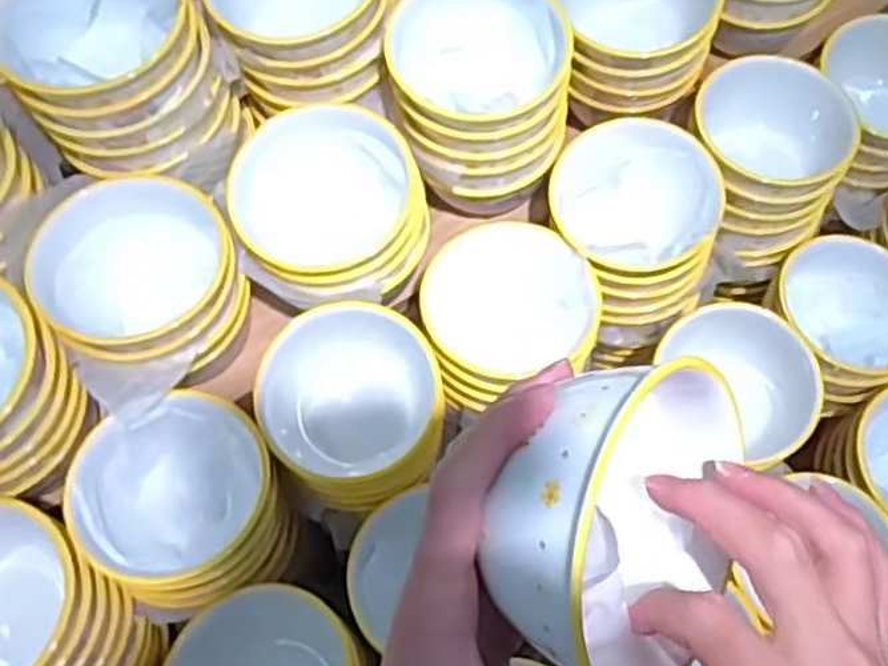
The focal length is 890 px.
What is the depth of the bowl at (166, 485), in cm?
56.3
